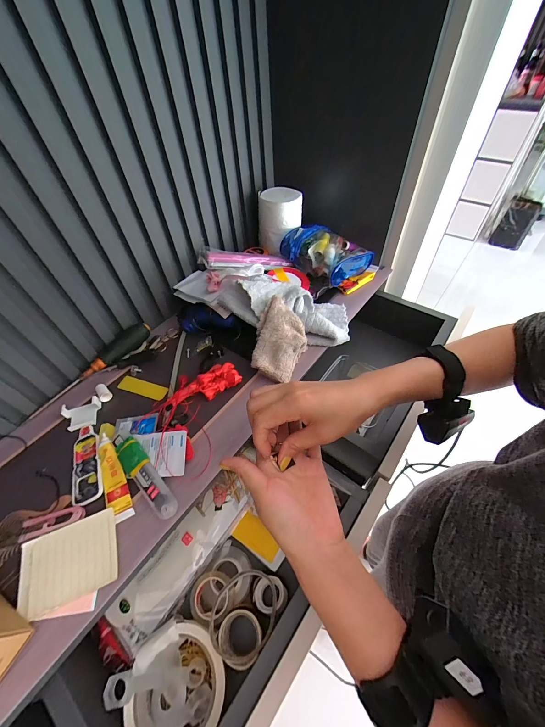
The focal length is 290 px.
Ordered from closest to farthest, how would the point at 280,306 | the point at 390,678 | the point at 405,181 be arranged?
1. the point at 390,678
2. the point at 280,306
3. the point at 405,181

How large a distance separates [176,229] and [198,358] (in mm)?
225

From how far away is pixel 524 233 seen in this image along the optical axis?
2.110 m

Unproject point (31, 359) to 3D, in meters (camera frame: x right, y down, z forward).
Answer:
(-0.337, -0.005, 0.401)

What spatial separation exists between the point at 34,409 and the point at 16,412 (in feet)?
0.067

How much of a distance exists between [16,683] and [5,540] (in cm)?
13.2

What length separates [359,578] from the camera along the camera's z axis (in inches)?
9.39

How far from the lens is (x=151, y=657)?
0.319 metres

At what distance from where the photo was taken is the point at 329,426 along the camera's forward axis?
0.271 m

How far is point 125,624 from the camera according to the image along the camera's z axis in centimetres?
36.5

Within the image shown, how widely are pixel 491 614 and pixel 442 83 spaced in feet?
2.088

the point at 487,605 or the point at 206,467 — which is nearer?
the point at 487,605

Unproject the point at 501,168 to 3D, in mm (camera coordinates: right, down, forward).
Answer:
(1504, -1279, 1884)

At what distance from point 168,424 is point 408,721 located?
1.155ft

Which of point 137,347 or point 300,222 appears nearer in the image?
point 137,347

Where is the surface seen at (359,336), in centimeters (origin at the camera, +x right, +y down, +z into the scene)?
(20.7, -6.5, 68.2)

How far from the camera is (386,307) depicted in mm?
615

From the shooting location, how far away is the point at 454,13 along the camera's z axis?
355mm

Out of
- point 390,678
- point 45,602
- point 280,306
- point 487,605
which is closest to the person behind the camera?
point 390,678

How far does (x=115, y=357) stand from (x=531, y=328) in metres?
0.567

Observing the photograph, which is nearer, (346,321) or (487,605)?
(487,605)

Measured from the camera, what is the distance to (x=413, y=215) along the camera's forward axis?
540 mm

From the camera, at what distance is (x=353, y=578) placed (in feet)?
0.774
